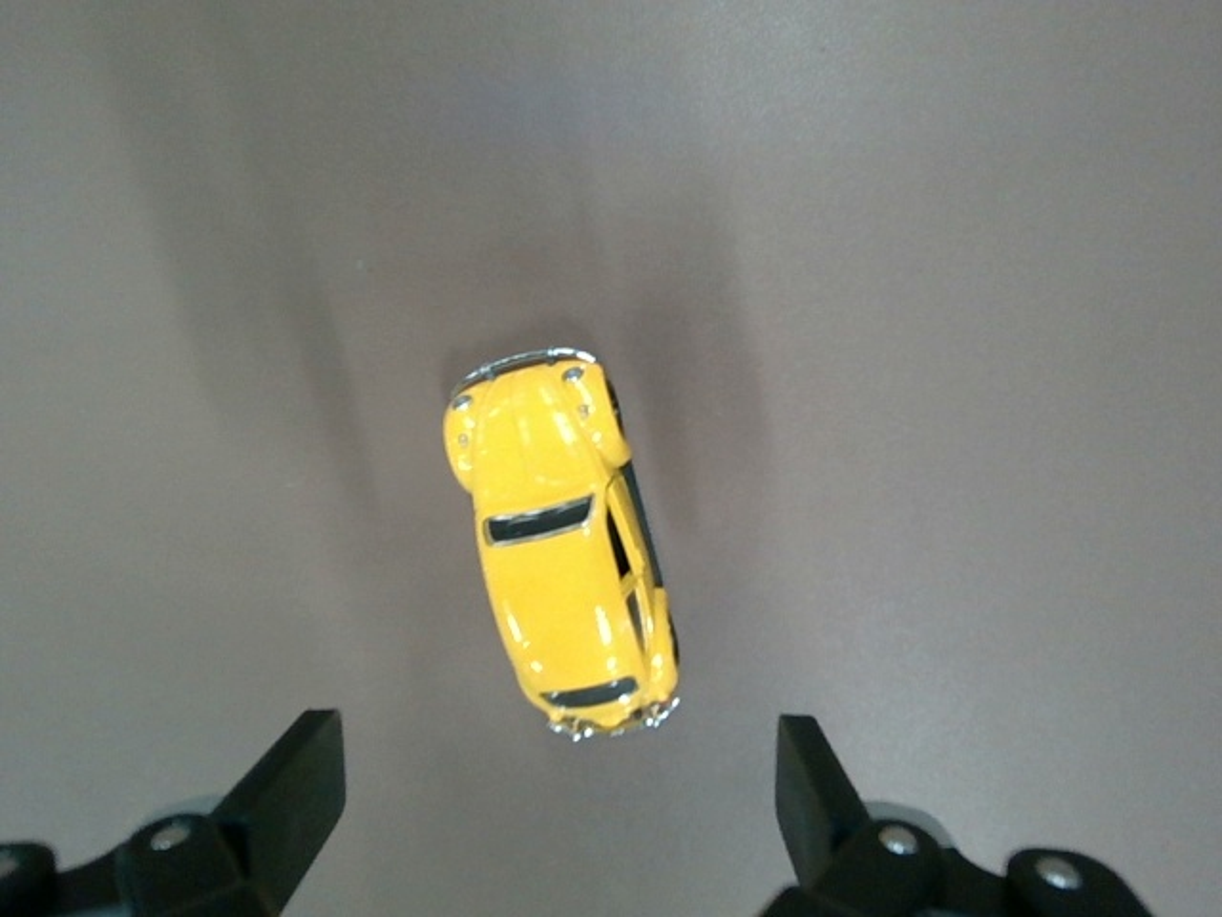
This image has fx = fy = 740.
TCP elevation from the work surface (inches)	2.4
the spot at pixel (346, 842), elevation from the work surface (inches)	0.0
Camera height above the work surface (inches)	8.2
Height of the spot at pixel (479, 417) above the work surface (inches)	0.8
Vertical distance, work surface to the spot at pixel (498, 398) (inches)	0.8
